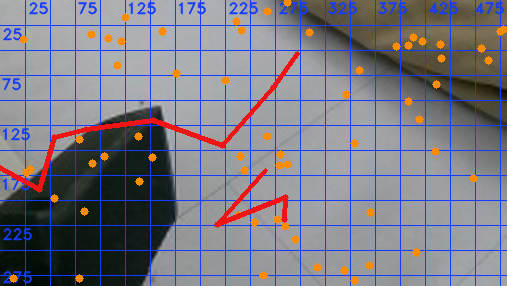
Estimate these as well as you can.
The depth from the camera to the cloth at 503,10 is 21.5 cm.
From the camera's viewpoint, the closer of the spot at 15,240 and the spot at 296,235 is the spot at 15,240.
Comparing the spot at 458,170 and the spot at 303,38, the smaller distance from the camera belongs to the spot at 458,170.
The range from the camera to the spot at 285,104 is 23.3 cm.
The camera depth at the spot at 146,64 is 25.6 cm.
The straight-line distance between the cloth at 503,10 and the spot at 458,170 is 7.5 cm.
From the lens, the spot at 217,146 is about 22.4 cm away.
